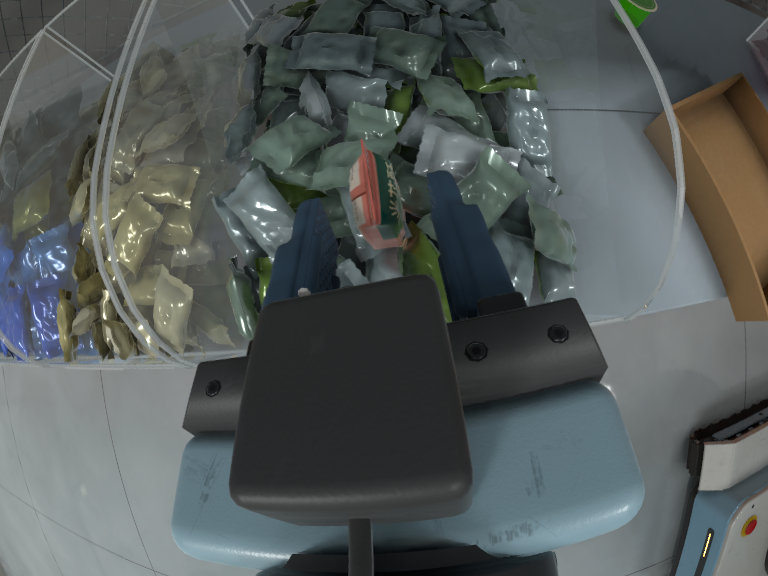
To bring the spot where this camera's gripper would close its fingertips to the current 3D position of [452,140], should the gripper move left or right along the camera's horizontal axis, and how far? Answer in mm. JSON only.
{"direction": "right", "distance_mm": 41}

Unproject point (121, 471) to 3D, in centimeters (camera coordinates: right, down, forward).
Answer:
(-70.8, 49.5, 68.3)

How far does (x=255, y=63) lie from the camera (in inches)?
9.03

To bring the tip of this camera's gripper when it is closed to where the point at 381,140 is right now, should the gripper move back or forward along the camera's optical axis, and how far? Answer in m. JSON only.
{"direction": "forward", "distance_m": 0.031}

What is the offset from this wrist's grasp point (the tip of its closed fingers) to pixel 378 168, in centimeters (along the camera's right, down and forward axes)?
(0.0, -2.0, 0.0)

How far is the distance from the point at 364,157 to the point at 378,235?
0.04 meters

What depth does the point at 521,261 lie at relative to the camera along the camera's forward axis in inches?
7.38

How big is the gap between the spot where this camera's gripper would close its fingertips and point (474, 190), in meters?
0.06

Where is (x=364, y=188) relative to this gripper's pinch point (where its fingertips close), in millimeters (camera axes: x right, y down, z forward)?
(-7, -10, -1)

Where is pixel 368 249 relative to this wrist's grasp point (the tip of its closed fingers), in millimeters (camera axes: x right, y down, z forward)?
(-7, 12, 52)

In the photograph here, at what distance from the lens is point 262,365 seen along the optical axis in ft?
0.17

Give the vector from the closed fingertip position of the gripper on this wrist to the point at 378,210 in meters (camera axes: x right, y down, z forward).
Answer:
(0.000, 0.001, -0.003)

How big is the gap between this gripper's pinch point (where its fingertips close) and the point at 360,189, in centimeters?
1.3

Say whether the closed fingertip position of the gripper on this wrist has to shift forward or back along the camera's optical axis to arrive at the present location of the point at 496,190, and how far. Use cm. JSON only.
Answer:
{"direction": "forward", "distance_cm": 2.4}

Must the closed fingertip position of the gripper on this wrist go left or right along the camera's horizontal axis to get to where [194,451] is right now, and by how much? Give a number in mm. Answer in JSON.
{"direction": "left", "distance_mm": 39}

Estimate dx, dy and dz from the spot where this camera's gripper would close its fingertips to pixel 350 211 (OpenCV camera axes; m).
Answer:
(-0.018, -0.011, 0.051)

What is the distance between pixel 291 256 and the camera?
0.394ft

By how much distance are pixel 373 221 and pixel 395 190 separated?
0.03m

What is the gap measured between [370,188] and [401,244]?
6.2 cm

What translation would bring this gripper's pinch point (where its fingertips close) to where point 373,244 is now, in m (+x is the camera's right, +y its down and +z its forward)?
(-0.004, 0.011, 0.035)
